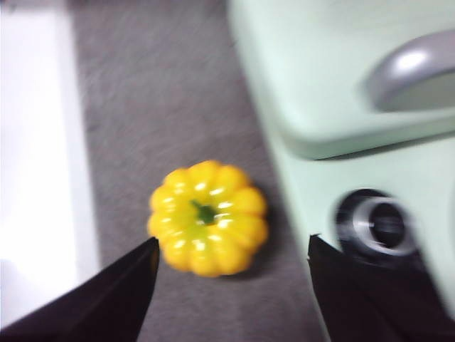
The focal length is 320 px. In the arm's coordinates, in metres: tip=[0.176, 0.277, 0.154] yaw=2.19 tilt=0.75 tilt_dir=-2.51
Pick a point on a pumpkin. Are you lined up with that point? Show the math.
Pumpkin: pixel (207, 216)
Going straight down, the gripper lands at: (234, 268)
Offset right in the image ≈ -0.018 m
Offset up in the image ≈ 0.032 m
Image right, in the arm's axes = (cos(yaw), sin(yaw)) = (cos(2.19), sin(2.19)) = (-0.580, 0.814)
Image up, in the arm's axes = (-sin(yaw), cos(yaw)) = (-0.814, -0.580)
Move = offset right * image right + offset up * image up = -0.018 * (-0.580, 0.814) + 0.032 * (-0.814, -0.580) = (-0.016, -0.033) m
Goal = tip + move = (0.176, 0.277) + (-0.016, -0.033) = (0.160, 0.244) m
Length of the move = sqrt((-0.016)^2 + (-0.033)^2) = 0.037 m
Lined up (within 0.02 m)? 0.037 >= 0.02, so no
